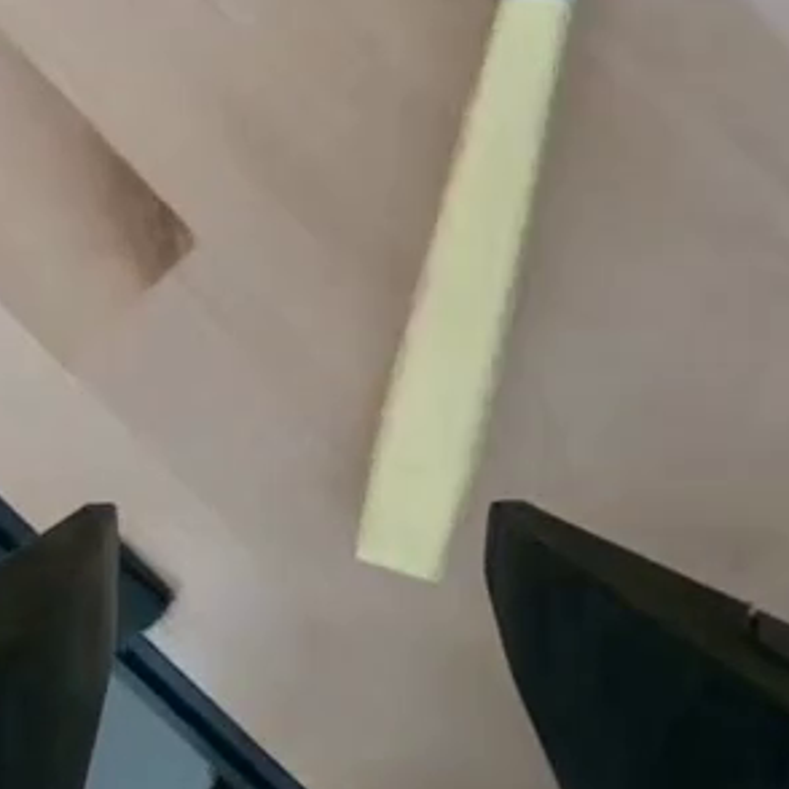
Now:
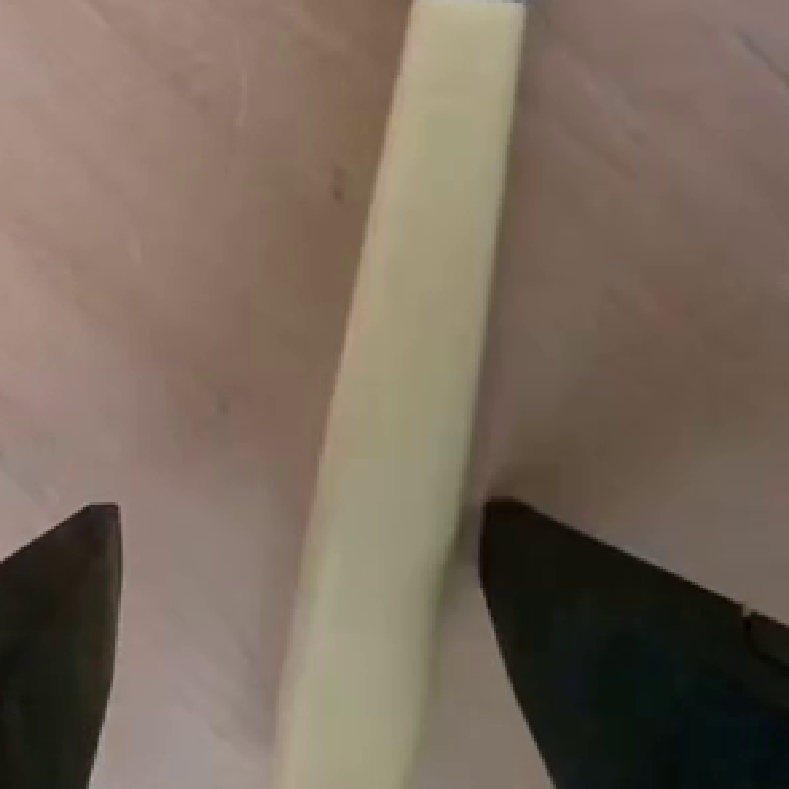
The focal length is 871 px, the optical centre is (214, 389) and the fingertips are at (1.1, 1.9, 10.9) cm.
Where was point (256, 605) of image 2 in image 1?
[356, 402]
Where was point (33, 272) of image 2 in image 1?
[237, 161]
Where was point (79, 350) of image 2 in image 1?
[259, 215]
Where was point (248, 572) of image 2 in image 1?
[351, 373]
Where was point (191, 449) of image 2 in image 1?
[324, 293]
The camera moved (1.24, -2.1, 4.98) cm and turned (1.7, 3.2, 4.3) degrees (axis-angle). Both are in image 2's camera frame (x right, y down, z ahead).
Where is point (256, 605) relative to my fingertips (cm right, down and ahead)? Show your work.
Same point in image 1: (356, 402)
Lens distortion: small
Corrected for the turn = (356, 402) rotated by (-1.7, -3.2, -4.3) degrees = (308, 419)
Disparity in y = 419 − 605 = -186 px
Pixels from centre = 419 − 389 = 30 px
Depth = (focal length × move down − pixels from centre × move ahead) / disparity = (871 × (-2.1) − 30 × 4.98) / (-186) = (-1829.1 − 149.4) / (-186) = -1978.5 / (-186) = 10.6 cm
Right of the camera = (x − centre x) × depth / focal length = (256 − 214) × 10.6 / 871 = 0.5 cm
Down from the camera = (y − centre y) × depth / focal length = (605 − 389) × 10.6 / 871 = 2.6 cm
Offset = (right, down, depth) − fingertips = (0.5, 2.6, 10.6) − (1.1, 1.9, 10.9) = (-0.6, 0.7, -0.3) cm
Between the fingers? yes
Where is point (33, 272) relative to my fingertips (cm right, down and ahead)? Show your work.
Same point in image 1: (237, 161)
Lens distortion: small
Corrected for the turn = (237, 161) rotated by (-1.7, -3.2, -4.3) degrees = (172, 189)
Disparity in x = 172 − 33 = 139 px
Pixels from centre = 172 − 214 = -42 px
Depth = (focal length × move right − pixels from centre × move ahead) / disparity = (871 × 1.24 − (-42) × 4.98) / 139 = (1080.04 − (-209.16)) / 139 = 1289.2 / 139 = 9.3 cm
Right of the camera = (x − centre x) × depth / focal length = (33 − 214) × 9.3 / 871 = -1.9 cm
Down from the camera = (y − centre y) × depth / focal length = (272 − 389) × 9.3 / 871 = -1.2 cm
Offset = (right, down, depth) − fingertips = (-1.9, -1.2, 9.3) − (1.1, 1.9, 10.9) = (-3.0, -3.1, -1.6) cm
Between the fingers? no
